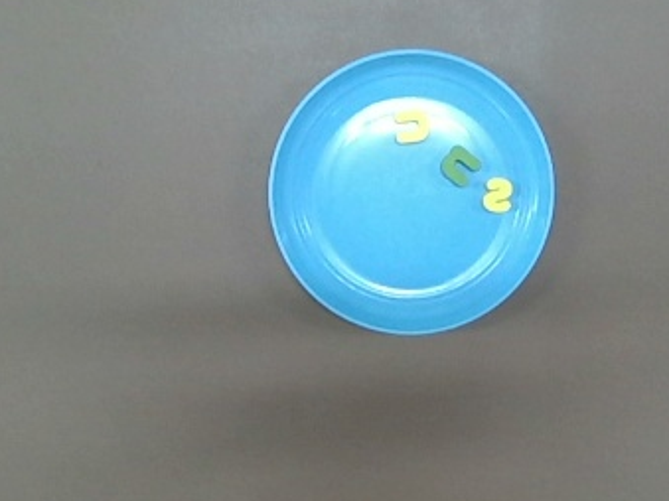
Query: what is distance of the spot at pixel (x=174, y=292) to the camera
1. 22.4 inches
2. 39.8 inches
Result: 1
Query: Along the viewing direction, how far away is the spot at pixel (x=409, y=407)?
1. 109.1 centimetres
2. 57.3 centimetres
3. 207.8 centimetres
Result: 2
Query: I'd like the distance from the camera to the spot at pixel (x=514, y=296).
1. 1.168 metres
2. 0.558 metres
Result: 2
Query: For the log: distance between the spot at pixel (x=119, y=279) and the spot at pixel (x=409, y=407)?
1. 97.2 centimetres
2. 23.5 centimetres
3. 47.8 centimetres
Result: 2
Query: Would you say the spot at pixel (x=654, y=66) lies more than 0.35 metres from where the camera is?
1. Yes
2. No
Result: 1
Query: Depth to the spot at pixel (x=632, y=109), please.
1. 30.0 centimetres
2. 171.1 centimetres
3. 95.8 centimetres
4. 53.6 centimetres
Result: 4
